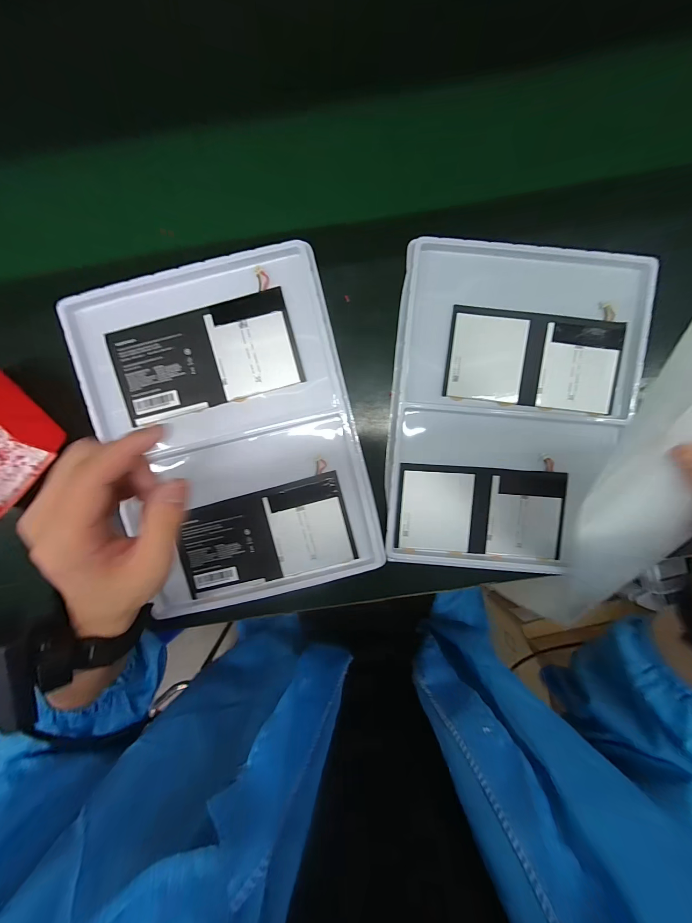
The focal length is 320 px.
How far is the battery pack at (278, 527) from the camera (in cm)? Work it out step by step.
Opposite edges: (179, 558), (346, 516)
Physical span ~ 17.2 cm
Span in pixels = sqrt((346 - 179)**2 + (558 - 516)**2) = 172 px
Distance from the camera = focal length * physical span / span in pixels = 320 * 17.2 / 172 = 32.0 cm
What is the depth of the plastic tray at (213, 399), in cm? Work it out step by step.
Opposite edges: (179, 267), (265, 599)
Physical span ~ 34.0 cm
Span in pixels = sqrt((265 - 179)**2 + (599 - 267)**2) = 343 px
Distance from the camera = focal length * physical span / span in pixels = 320 * 34.0 / 343 = 31.7 cm
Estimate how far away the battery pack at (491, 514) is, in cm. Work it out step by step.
Opposite edges: (398, 507), (564, 518)
Physical span ~ 17.5 cm
Span in pixels = sqrt((564 - 398)**2 + (518 - 507)**2) = 166 px
Distance from the camera = focal length * physical span / span in pixels = 320 * 17.5 / 166 = 33.7 cm
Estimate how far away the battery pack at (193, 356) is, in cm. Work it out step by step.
Opposite edges: (117, 380), (292, 332)
Physical span ~ 17.3 cm
Span in pixels = sqrt((292 - 117)**2 + (380 - 332)**2) = 181 px
Distance from the camera = focal length * physical span / span in pixels = 320 * 17.3 / 181 = 30.6 cm
